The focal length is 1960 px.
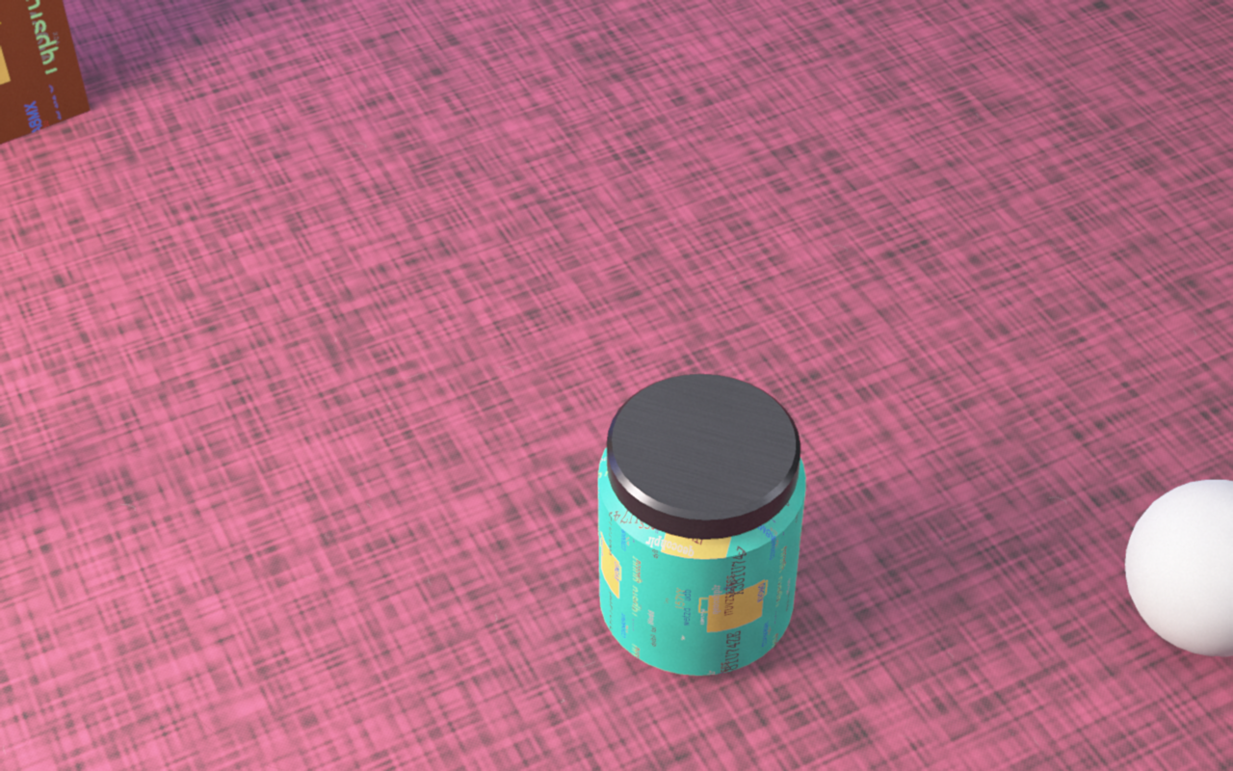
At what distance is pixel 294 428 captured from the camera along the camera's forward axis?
0.837 m

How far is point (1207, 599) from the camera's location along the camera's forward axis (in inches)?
28.08

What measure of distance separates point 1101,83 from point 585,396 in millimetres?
339

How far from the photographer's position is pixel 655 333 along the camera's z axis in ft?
2.871

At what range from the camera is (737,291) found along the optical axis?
0.894 m

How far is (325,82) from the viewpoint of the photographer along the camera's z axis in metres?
0.998

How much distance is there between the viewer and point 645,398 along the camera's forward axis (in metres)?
0.716

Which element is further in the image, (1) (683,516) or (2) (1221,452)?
(2) (1221,452)

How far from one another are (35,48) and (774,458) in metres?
0.456

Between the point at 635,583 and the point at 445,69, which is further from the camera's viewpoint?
the point at 445,69

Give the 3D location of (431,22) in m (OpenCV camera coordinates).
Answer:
(-0.098, -0.191, 1.033)

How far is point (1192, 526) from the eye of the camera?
719 mm

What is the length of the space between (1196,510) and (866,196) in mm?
272

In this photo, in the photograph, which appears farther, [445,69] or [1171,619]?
[445,69]

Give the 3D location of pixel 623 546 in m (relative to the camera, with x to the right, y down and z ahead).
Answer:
(0.003, 0.058, 0.707)

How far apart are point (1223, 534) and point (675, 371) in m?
0.251

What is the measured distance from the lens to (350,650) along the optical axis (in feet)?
2.488

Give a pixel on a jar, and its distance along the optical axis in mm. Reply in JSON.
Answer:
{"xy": [699, 523], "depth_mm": 681}
